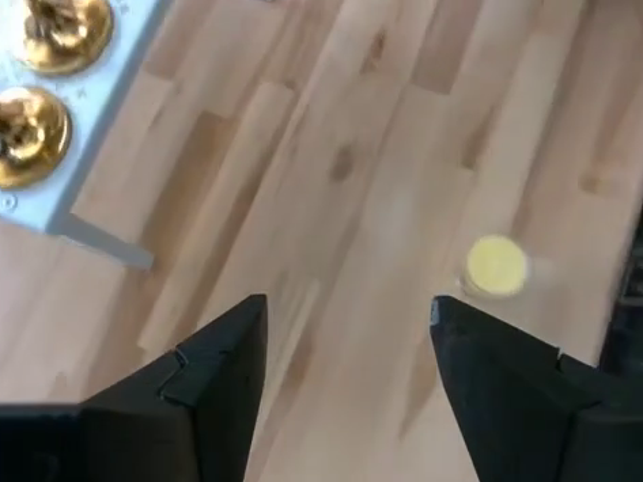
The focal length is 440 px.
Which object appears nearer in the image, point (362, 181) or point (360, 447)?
point (360, 447)

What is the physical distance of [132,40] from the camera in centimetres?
27.6

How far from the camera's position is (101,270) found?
40.5 cm

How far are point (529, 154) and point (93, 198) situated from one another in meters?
0.413

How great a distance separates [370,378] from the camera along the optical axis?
36.7 centimetres

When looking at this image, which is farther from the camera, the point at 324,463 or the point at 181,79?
the point at 181,79

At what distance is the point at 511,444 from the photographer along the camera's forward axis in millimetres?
72

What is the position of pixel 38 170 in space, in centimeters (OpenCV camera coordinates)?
(-16.8, -4.2, 25.5)

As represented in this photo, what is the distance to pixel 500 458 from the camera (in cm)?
7.6

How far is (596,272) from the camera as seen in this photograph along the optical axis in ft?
1.228

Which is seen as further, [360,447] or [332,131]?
[332,131]

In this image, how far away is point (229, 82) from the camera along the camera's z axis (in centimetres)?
44.1

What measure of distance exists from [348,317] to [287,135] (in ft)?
0.596

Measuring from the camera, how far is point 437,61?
43.0cm

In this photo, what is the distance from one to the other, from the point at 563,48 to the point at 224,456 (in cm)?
48.3

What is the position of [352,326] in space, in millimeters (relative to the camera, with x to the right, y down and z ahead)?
(27, 73, 378)

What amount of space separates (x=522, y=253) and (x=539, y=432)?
307 mm
